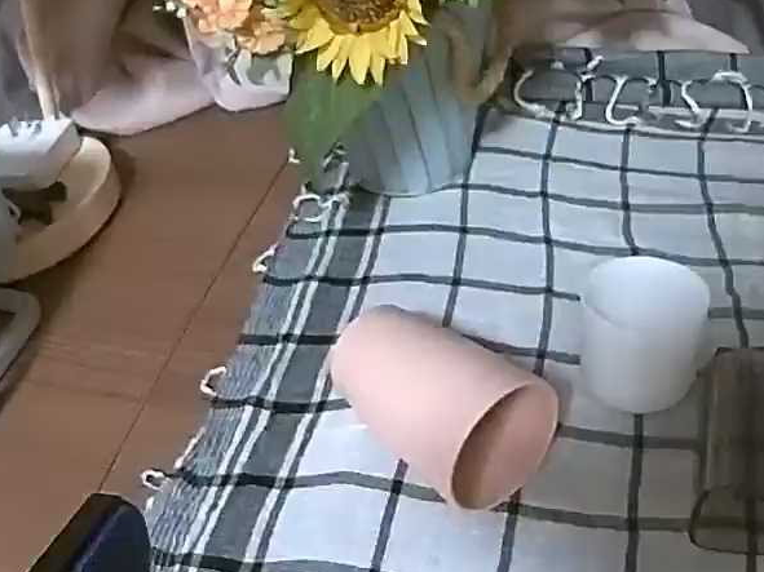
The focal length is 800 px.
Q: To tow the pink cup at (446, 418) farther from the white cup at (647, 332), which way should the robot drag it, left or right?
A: left
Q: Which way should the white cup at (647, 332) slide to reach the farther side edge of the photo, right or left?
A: left
